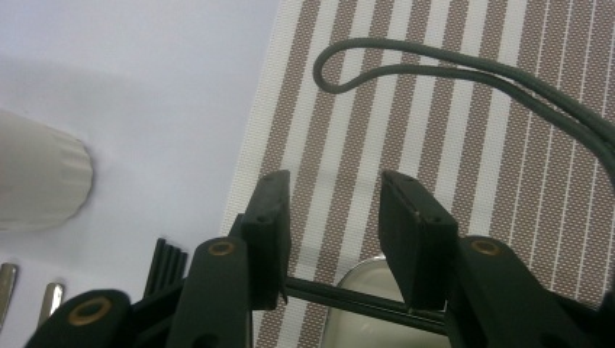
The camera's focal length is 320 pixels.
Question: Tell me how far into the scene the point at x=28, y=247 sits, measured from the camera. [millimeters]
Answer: 191 mm

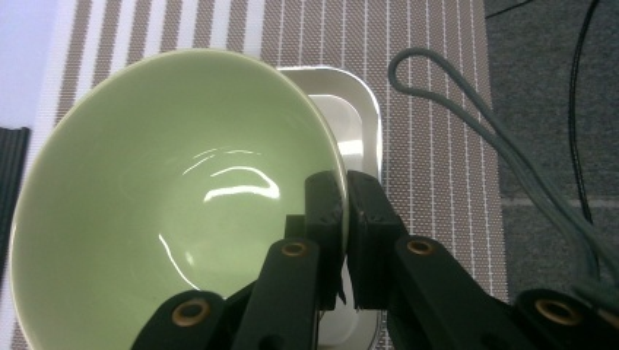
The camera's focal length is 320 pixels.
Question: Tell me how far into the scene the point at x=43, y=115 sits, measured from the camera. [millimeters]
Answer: 207 mm

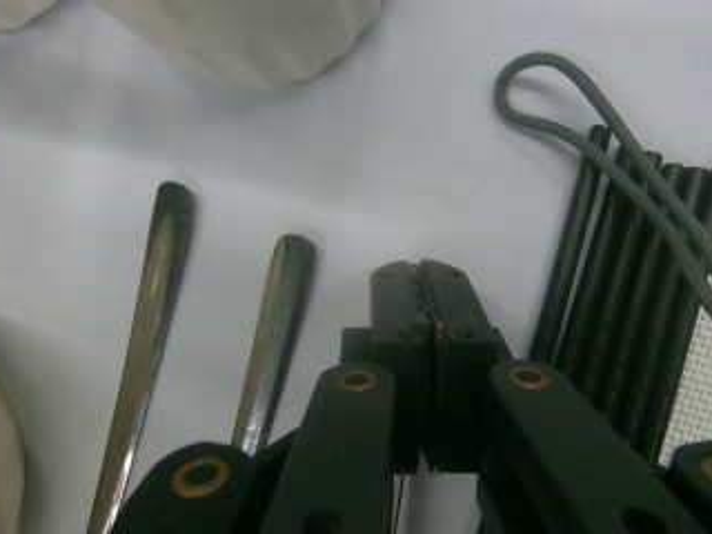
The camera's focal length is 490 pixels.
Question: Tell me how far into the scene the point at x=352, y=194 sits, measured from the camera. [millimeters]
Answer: 111 mm

